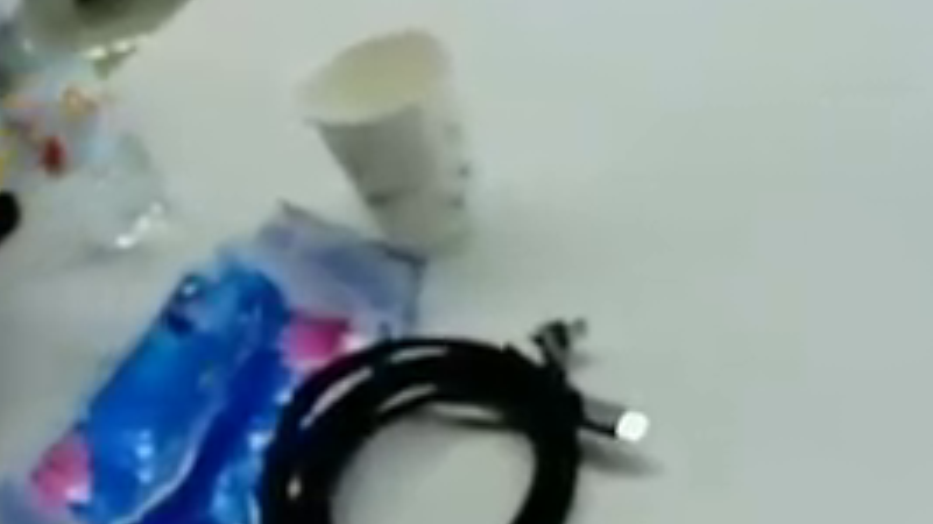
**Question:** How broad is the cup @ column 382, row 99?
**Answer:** 4.8 centimetres

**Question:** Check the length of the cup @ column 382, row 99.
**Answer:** 9.9 centimetres

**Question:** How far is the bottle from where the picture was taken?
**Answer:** 36.7 centimetres

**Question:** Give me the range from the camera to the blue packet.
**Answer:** 23.6 centimetres

